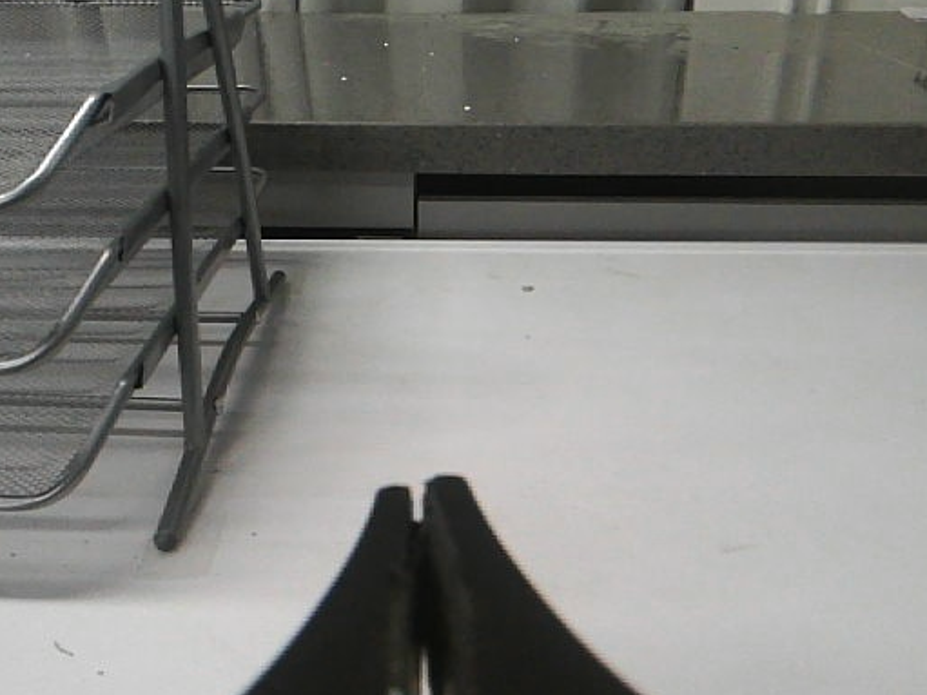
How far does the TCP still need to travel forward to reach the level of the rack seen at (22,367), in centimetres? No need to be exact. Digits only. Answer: 20
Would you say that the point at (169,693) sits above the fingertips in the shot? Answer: no
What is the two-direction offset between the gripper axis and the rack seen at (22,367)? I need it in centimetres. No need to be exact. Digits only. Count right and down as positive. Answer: [-15, 7]
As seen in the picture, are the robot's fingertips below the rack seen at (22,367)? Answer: yes
